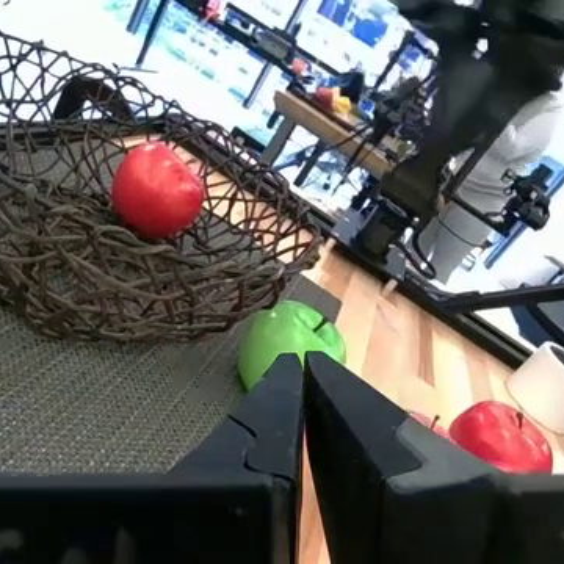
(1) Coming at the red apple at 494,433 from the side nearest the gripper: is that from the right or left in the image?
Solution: left
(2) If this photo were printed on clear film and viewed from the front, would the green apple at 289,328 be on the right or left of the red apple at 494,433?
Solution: left
